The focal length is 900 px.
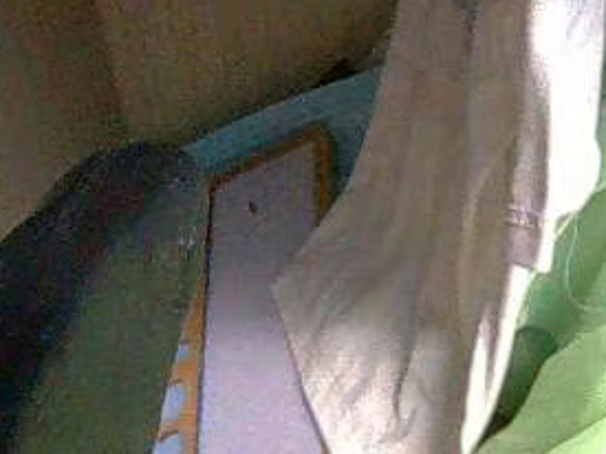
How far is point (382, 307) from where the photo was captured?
0.541m

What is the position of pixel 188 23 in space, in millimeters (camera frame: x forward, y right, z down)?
(664, -83, -149)

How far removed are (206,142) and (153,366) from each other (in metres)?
0.642

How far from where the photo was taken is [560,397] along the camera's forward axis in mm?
383

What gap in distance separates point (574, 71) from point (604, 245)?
176mm

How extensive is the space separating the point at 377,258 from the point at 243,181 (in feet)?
0.597

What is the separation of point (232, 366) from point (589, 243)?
10.78 inches

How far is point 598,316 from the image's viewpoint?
39.9 centimetres

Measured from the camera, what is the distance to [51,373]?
0.068m

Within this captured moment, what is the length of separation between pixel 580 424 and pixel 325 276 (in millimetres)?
252

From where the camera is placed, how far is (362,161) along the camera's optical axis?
21.80 inches

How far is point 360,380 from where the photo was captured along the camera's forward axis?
1.764ft

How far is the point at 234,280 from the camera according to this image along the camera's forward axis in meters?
0.654

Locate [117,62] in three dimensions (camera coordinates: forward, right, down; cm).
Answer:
(69.3, -13.7, -12.4)

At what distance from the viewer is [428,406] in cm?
49.0

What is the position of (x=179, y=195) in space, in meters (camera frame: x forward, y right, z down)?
(0.096, -0.012, -0.003)

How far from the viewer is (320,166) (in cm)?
65.3

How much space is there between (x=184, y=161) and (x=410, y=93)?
408 mm
